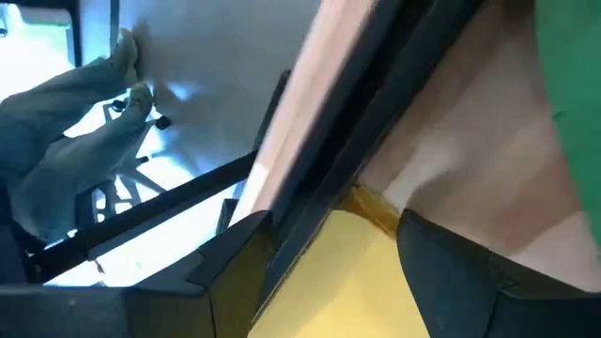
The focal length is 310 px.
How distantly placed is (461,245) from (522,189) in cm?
3.2

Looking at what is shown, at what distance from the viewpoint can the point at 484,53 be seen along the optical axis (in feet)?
0.273

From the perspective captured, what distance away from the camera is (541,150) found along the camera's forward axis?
8.4cm

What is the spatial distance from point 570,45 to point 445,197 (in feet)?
0.171

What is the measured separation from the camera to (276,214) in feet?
0.418

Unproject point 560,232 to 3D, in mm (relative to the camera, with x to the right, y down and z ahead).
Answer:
(75, 18, 88)

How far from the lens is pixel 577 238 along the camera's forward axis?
0.086m

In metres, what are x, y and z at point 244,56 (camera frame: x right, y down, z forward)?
(-0.200, -0.395, 1.042)

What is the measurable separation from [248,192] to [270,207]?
0.070 ft

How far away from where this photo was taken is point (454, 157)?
0.097m

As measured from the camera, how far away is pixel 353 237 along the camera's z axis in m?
0.124

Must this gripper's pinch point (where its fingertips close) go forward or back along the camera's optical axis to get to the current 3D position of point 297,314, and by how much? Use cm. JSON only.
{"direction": "forward", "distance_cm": 5.1}

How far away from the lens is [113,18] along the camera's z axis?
4.480 feet

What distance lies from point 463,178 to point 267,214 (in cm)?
6.5

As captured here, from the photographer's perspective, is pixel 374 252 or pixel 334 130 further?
pixel 374 252

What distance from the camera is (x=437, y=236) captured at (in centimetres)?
8.1

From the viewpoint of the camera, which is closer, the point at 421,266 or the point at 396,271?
the point at 421,266

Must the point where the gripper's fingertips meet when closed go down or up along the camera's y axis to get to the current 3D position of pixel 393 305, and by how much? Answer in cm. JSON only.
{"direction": "down", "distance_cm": 3.6}

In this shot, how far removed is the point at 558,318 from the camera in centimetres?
4.5

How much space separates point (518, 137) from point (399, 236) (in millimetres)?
46

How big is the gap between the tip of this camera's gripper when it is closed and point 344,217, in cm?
1.6

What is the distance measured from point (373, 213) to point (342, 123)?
3.9 cm

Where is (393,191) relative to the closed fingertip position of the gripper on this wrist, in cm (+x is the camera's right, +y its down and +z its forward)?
(2.3, -1.2, 0.3)

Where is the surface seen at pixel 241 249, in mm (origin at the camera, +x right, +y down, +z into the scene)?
(-15, 19, 74)
